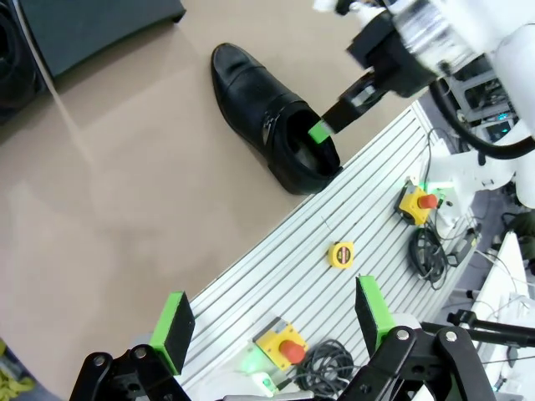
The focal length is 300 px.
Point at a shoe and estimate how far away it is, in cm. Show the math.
Location: (261, 109)
Endpoints: (246, 139), (296, 94)
Span in pixels = √((296 - 246)² + (139 - 94)²) = 67 px
Actual span ≈ 9.7 cm
Depth = focal length × actual span / span in pixels = 300 × 9.7 / 67 = 43.4 cm
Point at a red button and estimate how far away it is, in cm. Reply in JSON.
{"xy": [294, 351], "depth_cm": 51.0}
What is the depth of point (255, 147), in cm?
44.7
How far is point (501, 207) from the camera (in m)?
2.523
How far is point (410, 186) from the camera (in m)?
0.746
